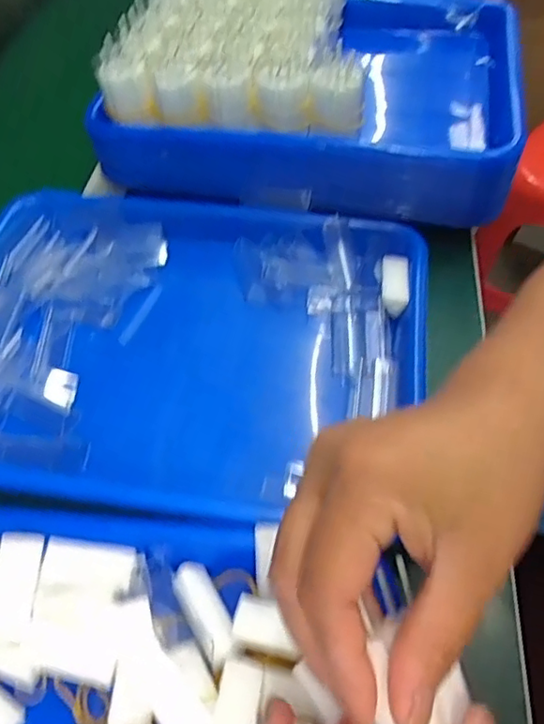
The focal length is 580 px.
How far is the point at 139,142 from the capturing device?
444mm

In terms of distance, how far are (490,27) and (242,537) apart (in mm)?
511

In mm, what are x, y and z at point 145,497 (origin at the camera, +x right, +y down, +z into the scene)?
(-68, 73, 313)

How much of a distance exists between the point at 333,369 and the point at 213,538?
0.507 ft

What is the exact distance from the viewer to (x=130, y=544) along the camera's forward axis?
0.301m

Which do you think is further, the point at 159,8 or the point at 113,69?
the point at 159,8

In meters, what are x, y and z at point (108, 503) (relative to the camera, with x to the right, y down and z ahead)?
(-0.088, 0.075, 0.311)

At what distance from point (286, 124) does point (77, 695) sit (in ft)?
1.262

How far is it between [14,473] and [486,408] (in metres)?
0.253

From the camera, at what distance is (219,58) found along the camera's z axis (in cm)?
41.9

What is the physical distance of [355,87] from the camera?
403 millimetres

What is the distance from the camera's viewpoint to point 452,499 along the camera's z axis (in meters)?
0.183

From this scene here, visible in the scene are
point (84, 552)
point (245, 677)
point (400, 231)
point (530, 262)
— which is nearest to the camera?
point (245, 677)

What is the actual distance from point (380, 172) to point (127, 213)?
199 millimetres

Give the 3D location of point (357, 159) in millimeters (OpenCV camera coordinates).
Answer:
(62, -147, 415)

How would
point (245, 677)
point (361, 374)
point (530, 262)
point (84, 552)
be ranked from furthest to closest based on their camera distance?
point (530, 262), point (361, 374), point (84, 552), point (245, 677)

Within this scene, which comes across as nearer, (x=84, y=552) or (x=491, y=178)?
(x=84, y=552)

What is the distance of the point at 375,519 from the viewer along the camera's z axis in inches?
6.97

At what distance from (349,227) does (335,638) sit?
12.90 inches

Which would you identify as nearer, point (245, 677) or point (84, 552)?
point (245, 677)

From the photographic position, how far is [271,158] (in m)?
0.434

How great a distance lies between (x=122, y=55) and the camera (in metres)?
0.430

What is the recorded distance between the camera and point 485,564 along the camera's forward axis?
0.181 m
